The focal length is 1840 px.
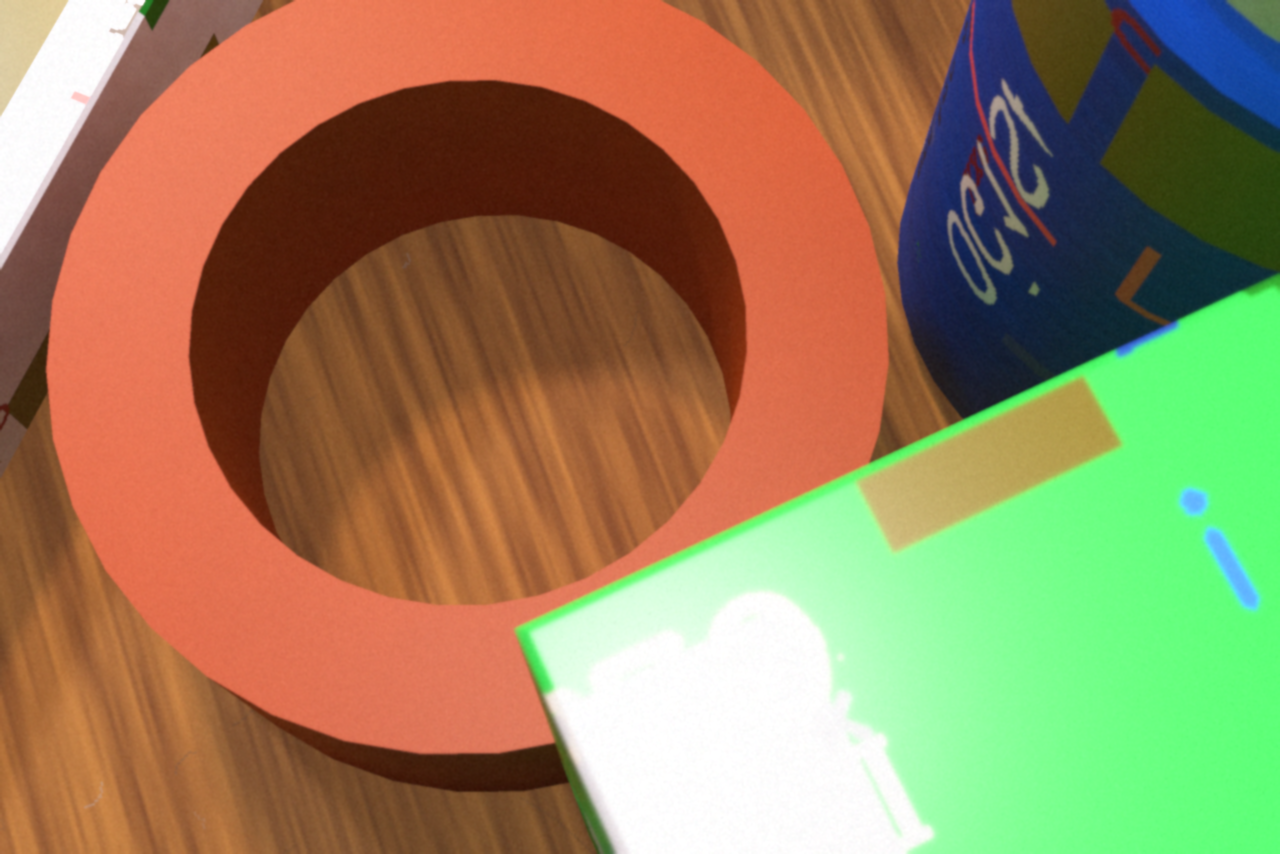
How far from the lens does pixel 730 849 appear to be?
0.12m

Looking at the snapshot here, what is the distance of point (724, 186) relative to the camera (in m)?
0.26

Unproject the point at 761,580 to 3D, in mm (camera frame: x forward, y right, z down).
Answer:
(120, 8, 10)

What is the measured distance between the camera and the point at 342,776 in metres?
0.28

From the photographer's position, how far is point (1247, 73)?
0.569 ft

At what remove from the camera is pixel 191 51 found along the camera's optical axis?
300 mm

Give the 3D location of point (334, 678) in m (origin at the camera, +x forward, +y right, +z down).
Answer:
(0.237, -0.039, 0.032)

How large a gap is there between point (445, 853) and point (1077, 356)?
119 mm

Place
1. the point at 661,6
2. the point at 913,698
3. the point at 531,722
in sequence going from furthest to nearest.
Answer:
the point at 661,6, the point at 531,722, the point at 913,698

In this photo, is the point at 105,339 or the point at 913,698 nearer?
the point at 913,698

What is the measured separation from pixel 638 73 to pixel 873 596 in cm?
15.6

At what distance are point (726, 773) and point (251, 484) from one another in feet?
0.58

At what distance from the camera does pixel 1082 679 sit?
0.12 m

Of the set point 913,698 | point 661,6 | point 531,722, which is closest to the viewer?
point 913,698

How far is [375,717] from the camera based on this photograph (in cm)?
23.6

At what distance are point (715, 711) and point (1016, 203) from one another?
0.13m

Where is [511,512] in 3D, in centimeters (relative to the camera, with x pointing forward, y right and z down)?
(29.3, -2.0, 1.4)

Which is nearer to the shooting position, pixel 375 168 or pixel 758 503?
pixel 758 503

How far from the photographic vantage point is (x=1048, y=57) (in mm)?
201

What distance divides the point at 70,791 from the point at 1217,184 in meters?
0.19

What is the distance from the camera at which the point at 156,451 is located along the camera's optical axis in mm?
246

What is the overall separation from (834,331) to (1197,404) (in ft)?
0.42

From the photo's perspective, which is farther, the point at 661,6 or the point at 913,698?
the point at 661,6
